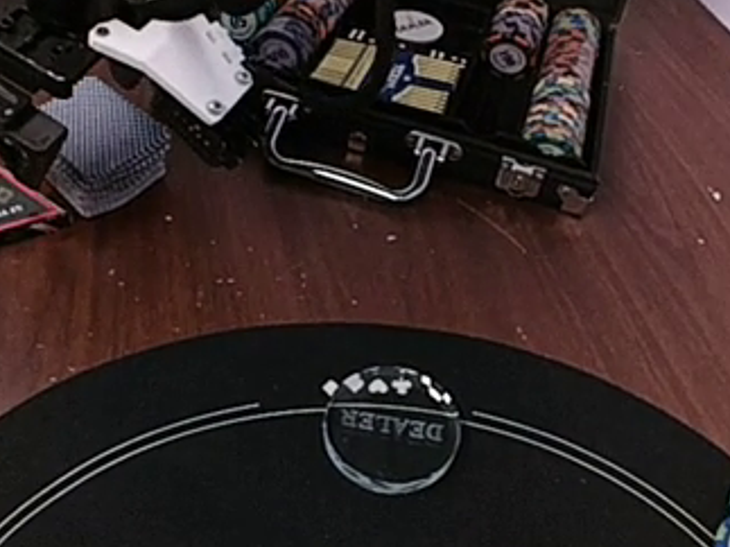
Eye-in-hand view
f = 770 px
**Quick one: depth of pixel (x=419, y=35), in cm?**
56.4 cm

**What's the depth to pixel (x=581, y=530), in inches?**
12.5 in

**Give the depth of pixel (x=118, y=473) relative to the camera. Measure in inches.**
12.5 in

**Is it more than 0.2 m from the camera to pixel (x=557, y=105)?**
yes

